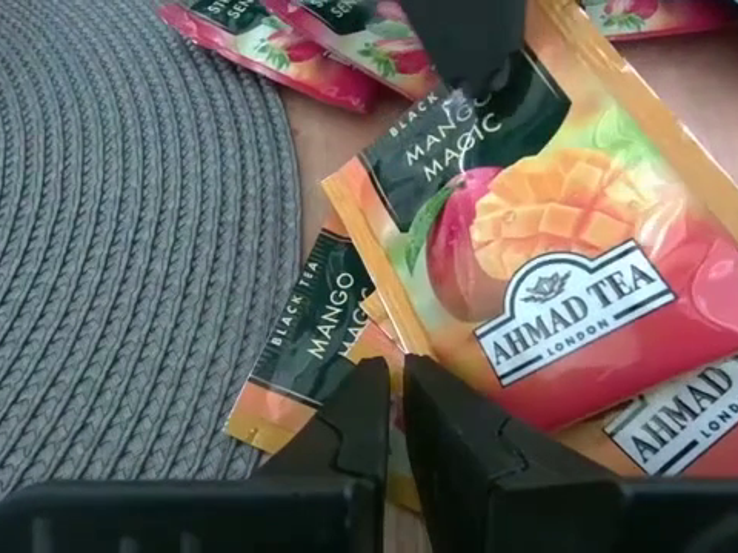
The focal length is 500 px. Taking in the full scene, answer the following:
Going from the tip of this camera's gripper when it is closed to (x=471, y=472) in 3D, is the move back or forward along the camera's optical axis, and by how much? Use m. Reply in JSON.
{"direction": "back", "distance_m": 0.044}

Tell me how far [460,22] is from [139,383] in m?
0.109

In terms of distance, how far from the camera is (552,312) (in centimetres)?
10.1

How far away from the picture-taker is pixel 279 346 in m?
0.118

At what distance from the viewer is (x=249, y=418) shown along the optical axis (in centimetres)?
11.1

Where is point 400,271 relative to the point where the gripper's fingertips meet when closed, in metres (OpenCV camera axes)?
(0.003, -0.022, 0.006)

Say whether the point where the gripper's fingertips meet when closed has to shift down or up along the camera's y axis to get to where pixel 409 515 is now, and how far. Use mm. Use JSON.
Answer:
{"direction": "down", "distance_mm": 30}

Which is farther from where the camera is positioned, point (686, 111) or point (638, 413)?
point (686, 111)

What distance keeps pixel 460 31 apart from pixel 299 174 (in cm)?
6.2

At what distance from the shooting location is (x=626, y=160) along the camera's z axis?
103 mm

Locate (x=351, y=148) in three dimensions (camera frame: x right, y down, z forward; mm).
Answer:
(-6, -40, 154)

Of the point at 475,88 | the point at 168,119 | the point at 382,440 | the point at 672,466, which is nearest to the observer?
the point at 382,440

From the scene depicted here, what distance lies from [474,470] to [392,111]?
122mm

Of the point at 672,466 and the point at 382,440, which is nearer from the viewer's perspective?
the point at 382,440

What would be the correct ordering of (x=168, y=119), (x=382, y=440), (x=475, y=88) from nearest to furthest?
1. (x=382, y=440)
2. (x=475, y=88)
3. (x=168, y=119)

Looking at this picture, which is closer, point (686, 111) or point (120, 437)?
point (120, 437)

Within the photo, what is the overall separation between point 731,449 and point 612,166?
0.057 m

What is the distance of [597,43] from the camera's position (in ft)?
0.368

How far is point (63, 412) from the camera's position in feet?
0.351

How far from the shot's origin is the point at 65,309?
120 mm

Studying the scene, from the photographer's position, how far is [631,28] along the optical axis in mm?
169

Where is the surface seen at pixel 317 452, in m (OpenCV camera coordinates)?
(-0.007, 0.023, 0.063)

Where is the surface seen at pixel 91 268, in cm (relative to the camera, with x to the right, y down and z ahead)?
(-7.3, -0.2, 12.7)

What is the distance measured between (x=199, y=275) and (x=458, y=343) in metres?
0.069

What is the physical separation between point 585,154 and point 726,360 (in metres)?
0.047

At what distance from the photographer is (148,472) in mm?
103

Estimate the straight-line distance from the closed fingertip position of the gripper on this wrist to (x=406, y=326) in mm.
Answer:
10
